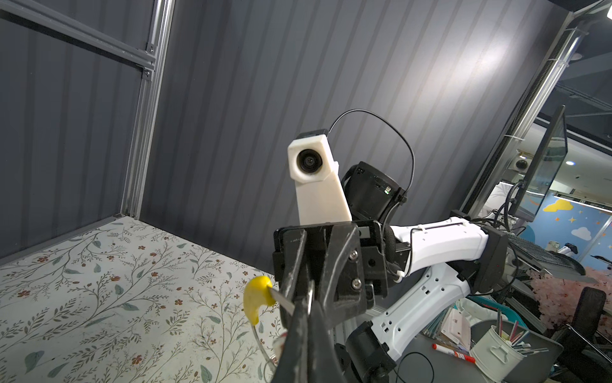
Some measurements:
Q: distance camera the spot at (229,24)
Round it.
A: About 60 cm.
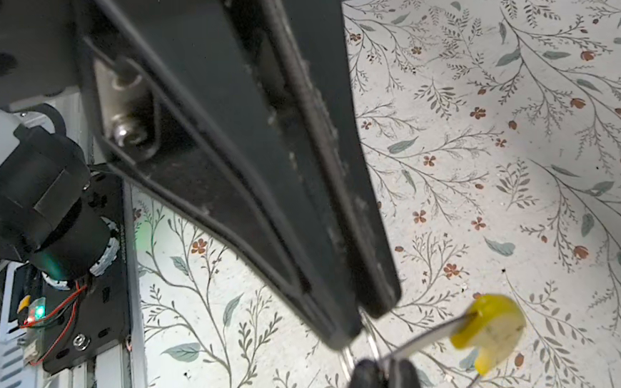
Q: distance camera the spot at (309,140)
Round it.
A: About 10 cm.
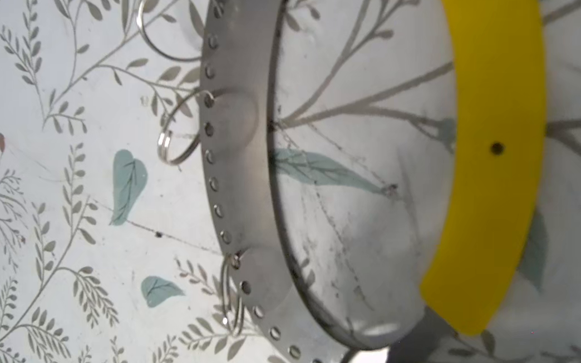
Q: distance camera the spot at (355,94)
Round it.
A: About 10 cm.
